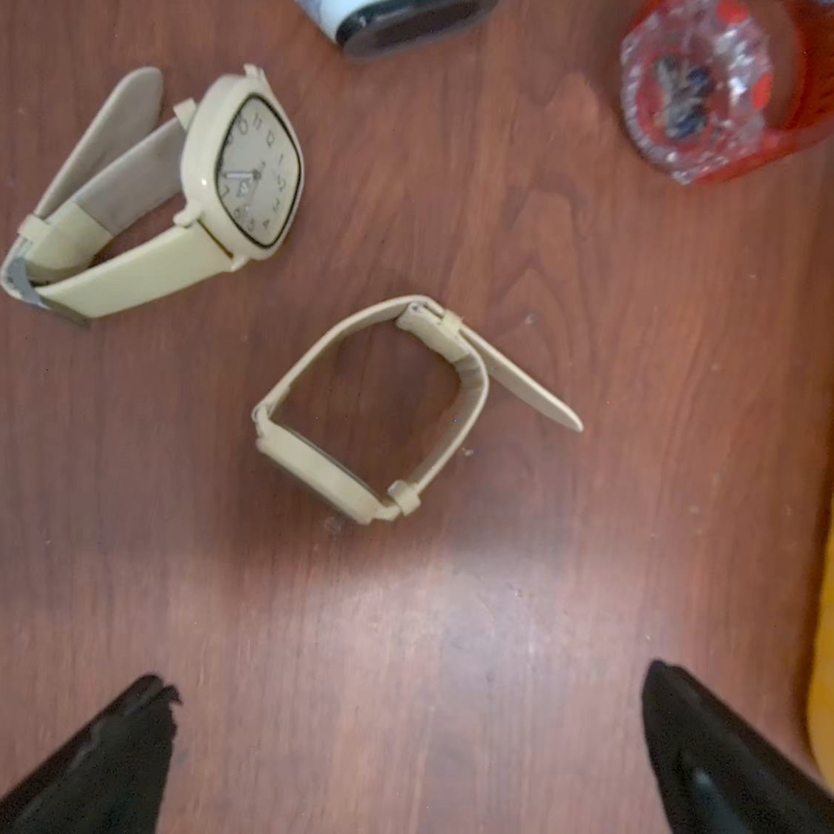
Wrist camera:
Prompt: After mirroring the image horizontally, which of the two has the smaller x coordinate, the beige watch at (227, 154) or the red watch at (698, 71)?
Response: The red watch

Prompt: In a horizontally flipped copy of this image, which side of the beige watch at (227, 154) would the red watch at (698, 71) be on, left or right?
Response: Left

